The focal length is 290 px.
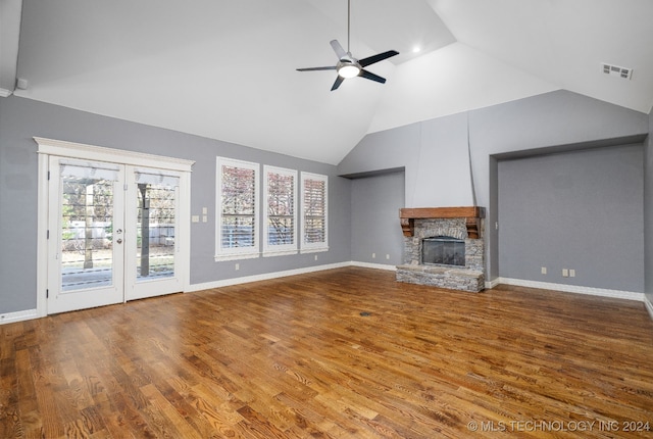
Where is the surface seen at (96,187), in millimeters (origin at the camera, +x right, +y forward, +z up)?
(-3413, 4328, 477)

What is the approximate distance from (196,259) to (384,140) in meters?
4.96

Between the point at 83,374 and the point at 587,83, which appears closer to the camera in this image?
the point at 83,374

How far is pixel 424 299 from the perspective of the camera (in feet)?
15.5

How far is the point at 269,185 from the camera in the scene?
6.54 meters

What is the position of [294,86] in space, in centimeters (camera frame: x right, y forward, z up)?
(-58, 523, 238)

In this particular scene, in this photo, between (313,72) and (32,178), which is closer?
(32,178)

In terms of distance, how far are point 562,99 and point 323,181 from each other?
503 cm

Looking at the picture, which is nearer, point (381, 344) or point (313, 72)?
point (381, 344)

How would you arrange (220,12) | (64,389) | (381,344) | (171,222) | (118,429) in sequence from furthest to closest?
(171,222) > (220,12) > (381,344) > (64,389) > (118,429)

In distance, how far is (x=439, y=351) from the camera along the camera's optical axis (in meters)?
2.79

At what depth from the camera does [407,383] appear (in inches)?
88.4

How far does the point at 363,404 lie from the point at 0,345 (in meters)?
3.67

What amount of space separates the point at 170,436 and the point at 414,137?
6.45 metres

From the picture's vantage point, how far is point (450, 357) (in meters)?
2.66

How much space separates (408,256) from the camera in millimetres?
6574

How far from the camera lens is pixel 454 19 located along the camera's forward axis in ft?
12.9

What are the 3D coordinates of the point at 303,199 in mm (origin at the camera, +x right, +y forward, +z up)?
(-569, 7234, 493)

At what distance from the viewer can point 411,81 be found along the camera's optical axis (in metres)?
5.77

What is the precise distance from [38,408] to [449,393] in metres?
2.82

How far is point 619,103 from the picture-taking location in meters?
4.22

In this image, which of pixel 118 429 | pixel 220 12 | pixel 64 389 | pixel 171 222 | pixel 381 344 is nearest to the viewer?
pixel 118 429

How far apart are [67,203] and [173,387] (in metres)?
3.46
